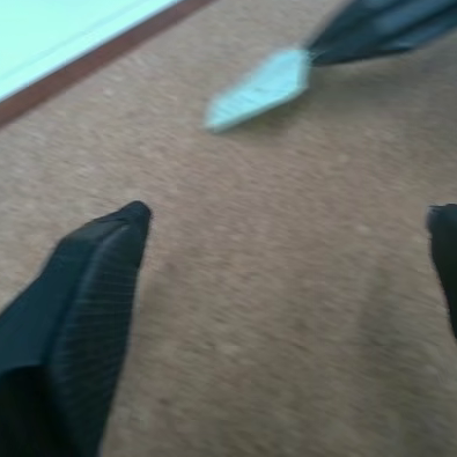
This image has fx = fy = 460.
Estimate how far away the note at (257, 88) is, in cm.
20.8
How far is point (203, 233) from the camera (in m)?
0.158
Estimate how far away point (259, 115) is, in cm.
20.6
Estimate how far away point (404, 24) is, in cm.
16.8
